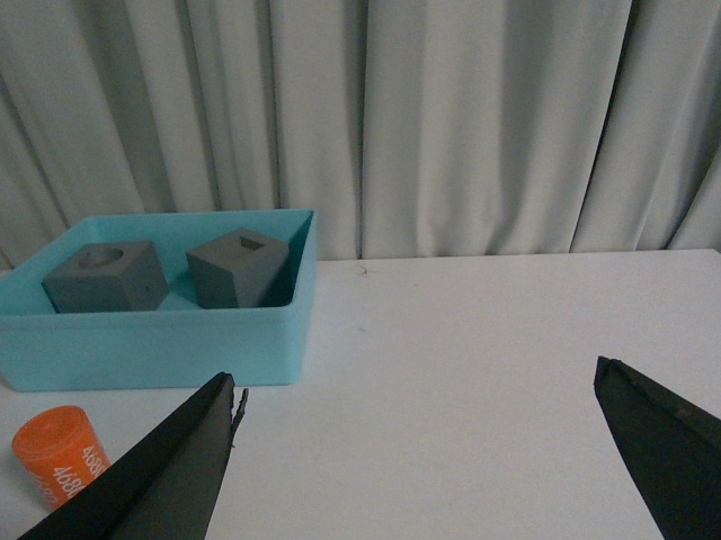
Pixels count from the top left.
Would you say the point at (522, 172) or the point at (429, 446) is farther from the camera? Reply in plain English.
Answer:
Between the point at (429, 446) and the point at (522, 172), the one that lies farther from the camera is the point at (522, 172).
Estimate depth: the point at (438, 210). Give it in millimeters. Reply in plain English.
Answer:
Seen from the camera, the point at (438, 210) lies at a depth of 662 mm.
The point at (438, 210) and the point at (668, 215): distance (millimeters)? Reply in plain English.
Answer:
The distance from the point at (438, 210) to the point at (668, 215) is 351 mm.
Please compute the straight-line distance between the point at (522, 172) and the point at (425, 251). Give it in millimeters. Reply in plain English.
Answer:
distance from the point at (522, 172) to the point at (425, 251) is roughly 180 mm
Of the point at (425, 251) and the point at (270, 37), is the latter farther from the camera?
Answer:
no
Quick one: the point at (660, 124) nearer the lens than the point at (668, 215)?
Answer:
yes
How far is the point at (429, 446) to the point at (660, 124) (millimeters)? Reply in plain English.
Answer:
distance from the point at (429, 446) to the point at (660, 124) is roughly 502 mm
